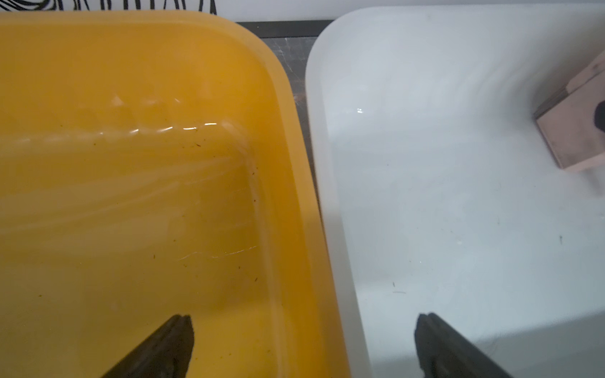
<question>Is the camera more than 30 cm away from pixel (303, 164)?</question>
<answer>No.</answer>
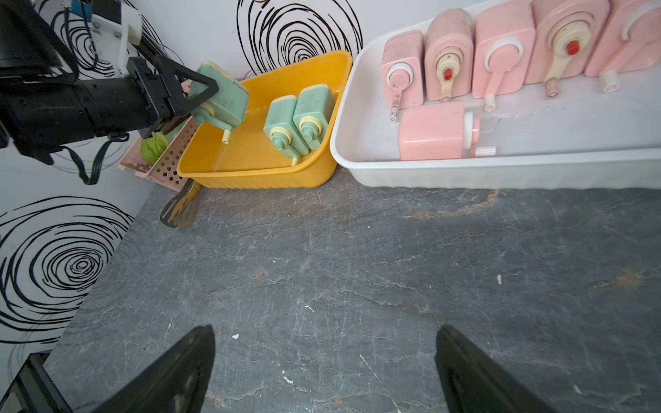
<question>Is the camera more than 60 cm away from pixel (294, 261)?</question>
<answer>No.</answer>
